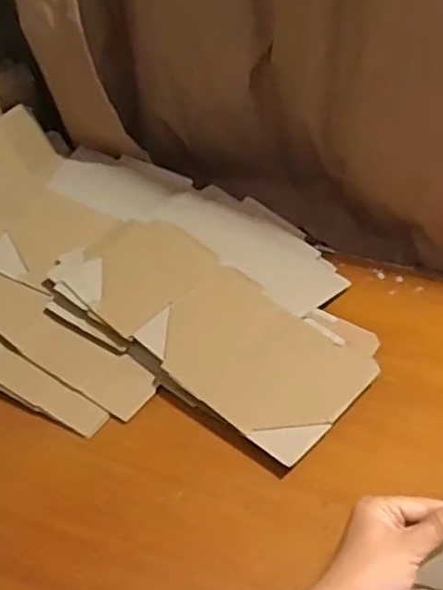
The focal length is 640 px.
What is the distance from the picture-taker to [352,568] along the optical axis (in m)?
0.367

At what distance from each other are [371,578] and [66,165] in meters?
0.865

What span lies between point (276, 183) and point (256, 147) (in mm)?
76

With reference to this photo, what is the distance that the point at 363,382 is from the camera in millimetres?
759

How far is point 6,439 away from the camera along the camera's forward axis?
764 millimetres

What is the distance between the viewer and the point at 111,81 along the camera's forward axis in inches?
41.43

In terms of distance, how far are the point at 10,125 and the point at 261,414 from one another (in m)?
0.609

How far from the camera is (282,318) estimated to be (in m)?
0.838

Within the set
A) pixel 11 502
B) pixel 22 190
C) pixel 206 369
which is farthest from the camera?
pixel 22 190

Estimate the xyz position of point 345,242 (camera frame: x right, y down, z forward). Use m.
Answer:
(0.214, -0.089, 1.103)

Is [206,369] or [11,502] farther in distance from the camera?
[206,369]

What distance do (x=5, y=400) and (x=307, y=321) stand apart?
15.72 inches

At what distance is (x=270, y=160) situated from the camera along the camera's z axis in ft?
3.644

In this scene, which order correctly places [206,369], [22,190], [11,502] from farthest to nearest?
[22,190] > [206,369] > [11,502]

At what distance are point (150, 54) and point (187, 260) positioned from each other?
33.0 centimetres

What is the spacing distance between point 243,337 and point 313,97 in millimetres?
366

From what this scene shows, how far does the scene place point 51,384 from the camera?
0.816m

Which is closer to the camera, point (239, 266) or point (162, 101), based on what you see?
point (239, 266)

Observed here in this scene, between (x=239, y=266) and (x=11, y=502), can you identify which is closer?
(x=11, y=502)

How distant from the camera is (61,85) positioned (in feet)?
3.152

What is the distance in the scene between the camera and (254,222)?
39.14 inches

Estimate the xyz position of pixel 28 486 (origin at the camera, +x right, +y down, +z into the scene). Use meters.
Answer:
(-0.216, 0.215, 0.714)

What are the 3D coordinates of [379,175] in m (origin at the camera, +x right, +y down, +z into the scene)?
(0.229, -0.172, 0.926)
